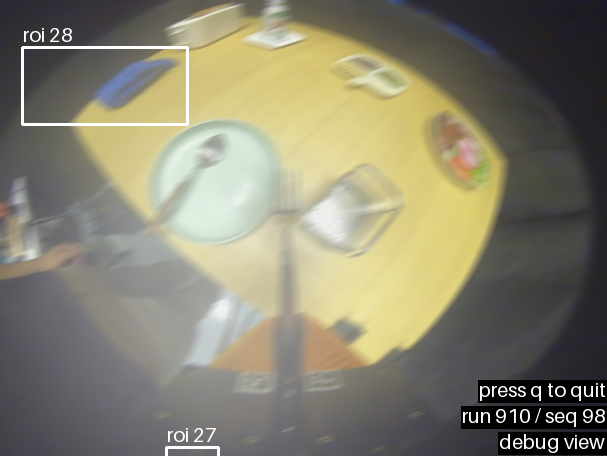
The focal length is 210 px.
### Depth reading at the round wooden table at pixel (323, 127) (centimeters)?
~31.8cm

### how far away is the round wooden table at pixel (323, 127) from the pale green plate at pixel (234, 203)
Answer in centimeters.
~21.0cm

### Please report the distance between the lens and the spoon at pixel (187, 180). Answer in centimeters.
~27.1cm

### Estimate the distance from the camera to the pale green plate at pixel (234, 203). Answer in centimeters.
~30.0cm

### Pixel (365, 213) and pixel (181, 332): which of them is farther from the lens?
pixel (181, 332)

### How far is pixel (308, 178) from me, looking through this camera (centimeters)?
~31.8cm

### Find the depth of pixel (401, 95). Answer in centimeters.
~33.3cm

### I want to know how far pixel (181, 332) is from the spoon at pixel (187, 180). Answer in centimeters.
~40.3cm

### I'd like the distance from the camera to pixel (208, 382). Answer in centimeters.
~5.0cm

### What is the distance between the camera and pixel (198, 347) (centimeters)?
~95.1cm

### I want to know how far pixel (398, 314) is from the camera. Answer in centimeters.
~33.1cm

